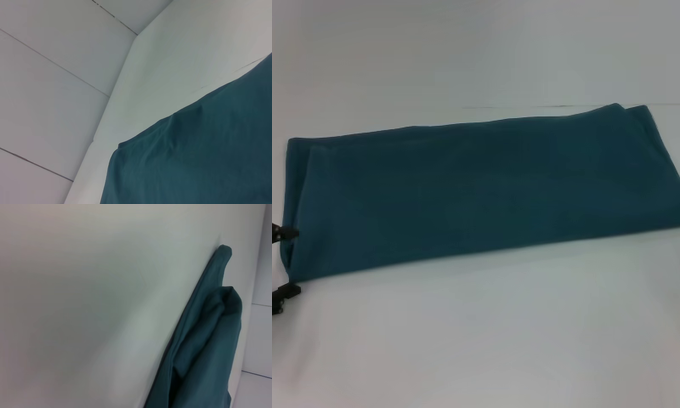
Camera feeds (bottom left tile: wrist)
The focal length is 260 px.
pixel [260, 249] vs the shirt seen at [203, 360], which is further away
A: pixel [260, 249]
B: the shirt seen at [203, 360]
A
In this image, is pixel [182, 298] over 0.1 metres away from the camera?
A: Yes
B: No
A
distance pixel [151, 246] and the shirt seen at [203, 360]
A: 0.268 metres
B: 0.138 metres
B
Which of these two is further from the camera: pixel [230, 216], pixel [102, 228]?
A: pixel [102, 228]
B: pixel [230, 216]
B
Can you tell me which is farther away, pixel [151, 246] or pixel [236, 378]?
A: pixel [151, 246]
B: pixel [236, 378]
B
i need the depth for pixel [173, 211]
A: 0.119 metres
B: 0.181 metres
B
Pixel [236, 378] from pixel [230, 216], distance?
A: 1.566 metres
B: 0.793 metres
B
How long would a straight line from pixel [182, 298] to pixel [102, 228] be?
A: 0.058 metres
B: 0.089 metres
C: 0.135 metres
C
